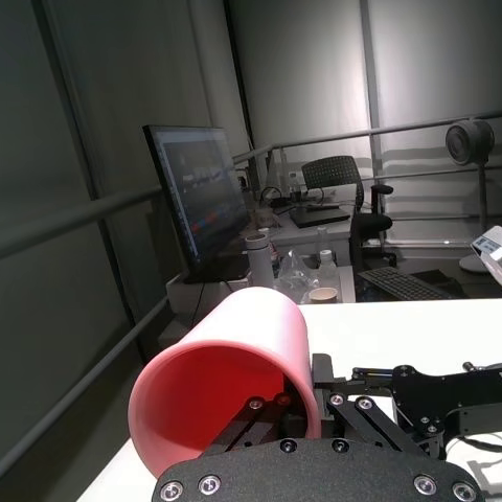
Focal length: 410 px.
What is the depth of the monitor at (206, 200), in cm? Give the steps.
True size: about 36.6 cm
Endpoints: (182, 127), (222, 248)
Size in pixels = sqrt((222 - 182)^2 + (248 - 127)^2) = 127 px
Distance from the camera = focal length * true size / size in pixels = 410 * 36.6 / 127 = 118.2 cm
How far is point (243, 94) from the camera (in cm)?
356.1
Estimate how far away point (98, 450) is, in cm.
122.9
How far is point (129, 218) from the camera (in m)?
1.488
